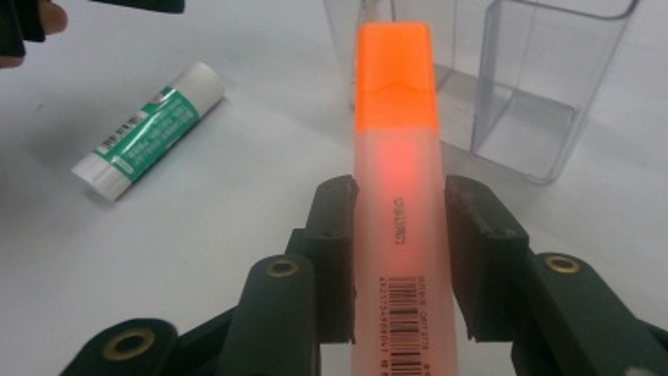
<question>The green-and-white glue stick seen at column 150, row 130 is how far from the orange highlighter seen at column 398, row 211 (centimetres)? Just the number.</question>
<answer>18.9</answer>
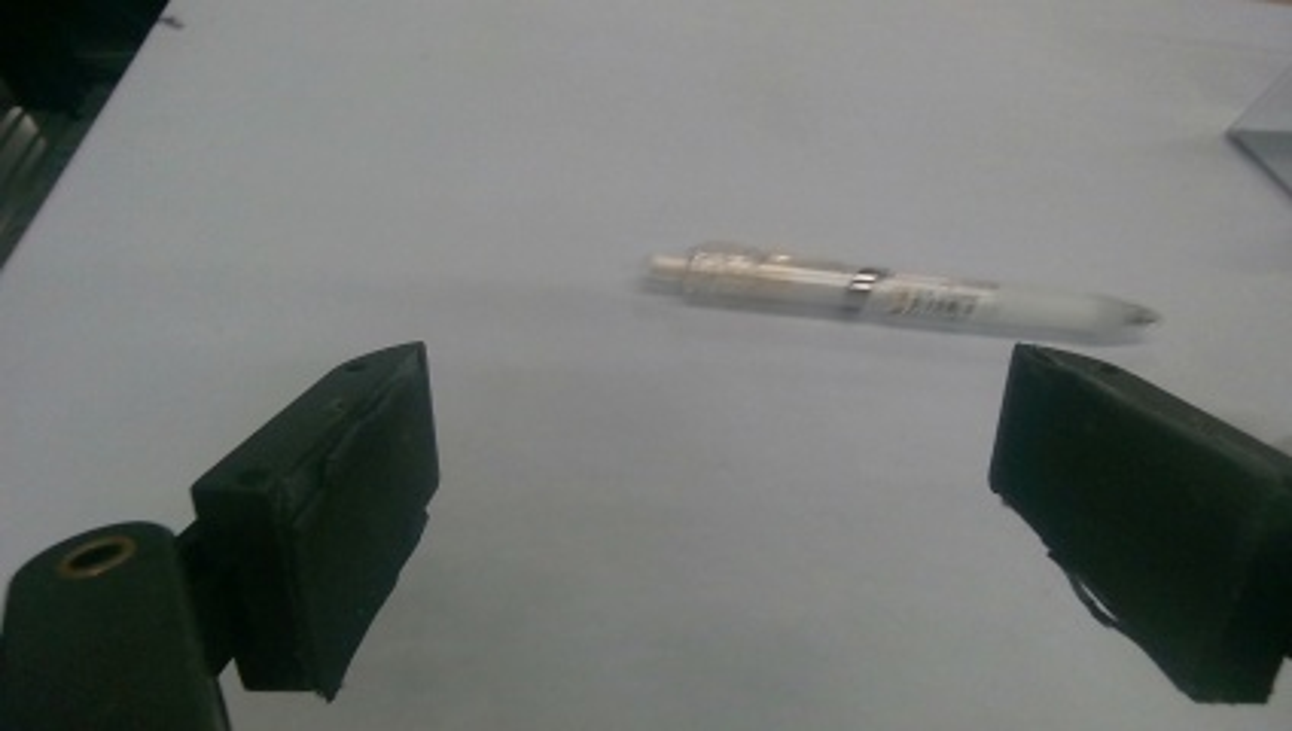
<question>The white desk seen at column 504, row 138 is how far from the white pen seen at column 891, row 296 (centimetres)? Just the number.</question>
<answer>12.2</answer>
